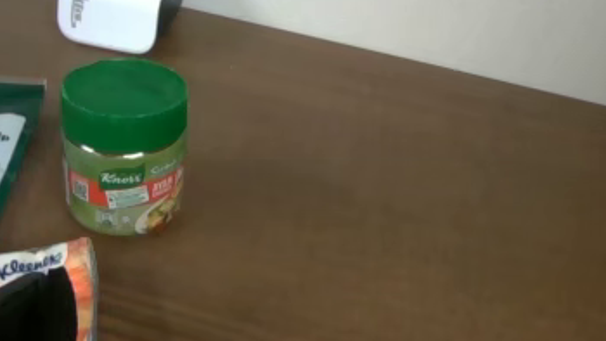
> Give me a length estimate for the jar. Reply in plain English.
It comes to about 100 millimeters.
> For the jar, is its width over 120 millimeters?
no
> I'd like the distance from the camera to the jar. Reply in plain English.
I'd say 302 millimeters.
